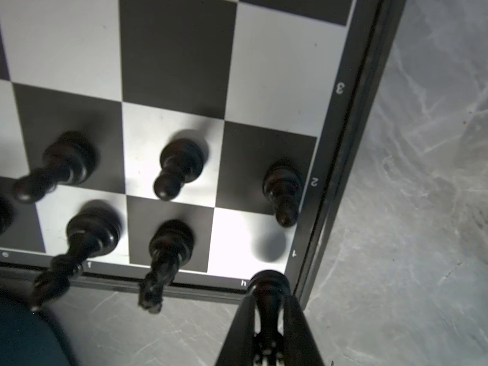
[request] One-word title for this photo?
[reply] Chess
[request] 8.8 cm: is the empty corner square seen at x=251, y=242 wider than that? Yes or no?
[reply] No
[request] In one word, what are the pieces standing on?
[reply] Chessboard
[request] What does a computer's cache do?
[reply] It keeps frequently used data close at hand so it can be accessed faster.
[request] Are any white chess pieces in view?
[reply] No, none are visible.
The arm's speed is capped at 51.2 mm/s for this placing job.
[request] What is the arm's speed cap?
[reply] The arm's speed is capped at 51.2 mm/s.
